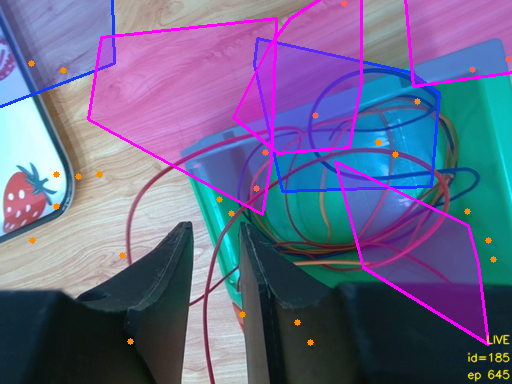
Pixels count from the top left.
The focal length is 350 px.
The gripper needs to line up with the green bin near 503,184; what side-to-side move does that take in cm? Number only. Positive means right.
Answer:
12.6
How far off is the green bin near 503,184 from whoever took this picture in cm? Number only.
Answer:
14.8
